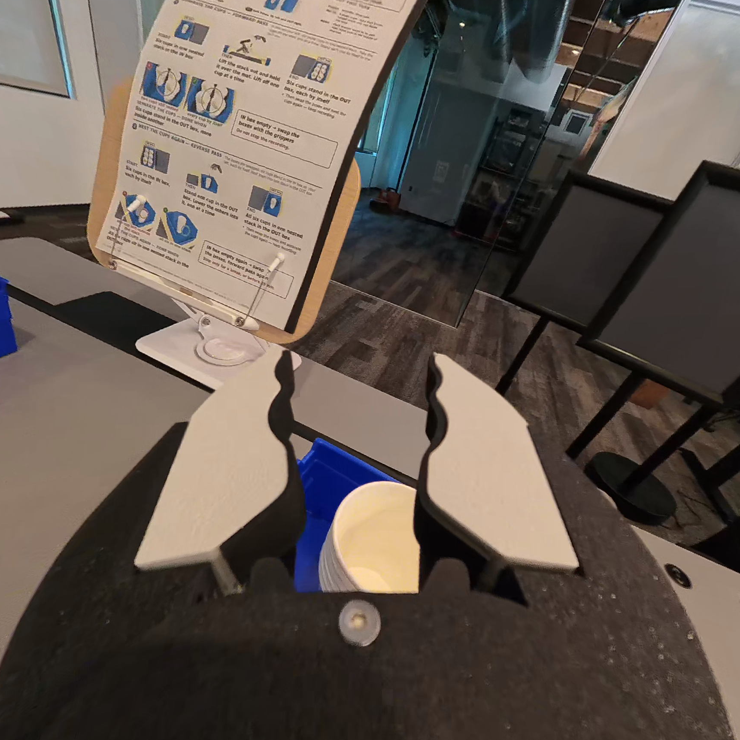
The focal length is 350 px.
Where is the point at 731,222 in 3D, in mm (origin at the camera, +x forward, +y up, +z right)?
(526, 212, 525)

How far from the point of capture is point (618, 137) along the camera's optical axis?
3.012 m

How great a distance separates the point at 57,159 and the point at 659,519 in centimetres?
435.6

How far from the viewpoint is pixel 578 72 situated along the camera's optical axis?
4075mm

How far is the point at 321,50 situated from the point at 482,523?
0.506m

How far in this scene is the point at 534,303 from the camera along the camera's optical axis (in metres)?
0.906

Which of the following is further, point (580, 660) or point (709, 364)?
point (709, 364)

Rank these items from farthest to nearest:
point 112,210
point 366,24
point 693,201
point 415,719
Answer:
1. point 693,201
2. point 112,210
3. point 366,24
4. point 415,719

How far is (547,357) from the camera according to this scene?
289.6 centimetres

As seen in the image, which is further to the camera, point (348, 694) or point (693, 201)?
point (693, 201)

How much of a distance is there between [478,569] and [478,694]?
2.3 cm

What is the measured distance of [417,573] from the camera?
256 mm

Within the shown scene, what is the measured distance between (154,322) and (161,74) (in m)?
0.349

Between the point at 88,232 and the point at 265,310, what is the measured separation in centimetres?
27.8

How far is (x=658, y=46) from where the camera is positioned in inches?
105.82

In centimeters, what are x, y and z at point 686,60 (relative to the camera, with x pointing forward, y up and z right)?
(272.2, 228.7, 234.2)

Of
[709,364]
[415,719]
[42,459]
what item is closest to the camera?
[415,719]

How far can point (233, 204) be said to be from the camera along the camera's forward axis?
0.412 m

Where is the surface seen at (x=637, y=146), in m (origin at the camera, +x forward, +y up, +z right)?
(3.008, 1.846, 2.214)

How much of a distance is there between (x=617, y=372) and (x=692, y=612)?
3.093m

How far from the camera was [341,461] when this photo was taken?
13.27 inches

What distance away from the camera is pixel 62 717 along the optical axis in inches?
1.49

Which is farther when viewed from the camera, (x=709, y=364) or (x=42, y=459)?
(x=709, y=364)
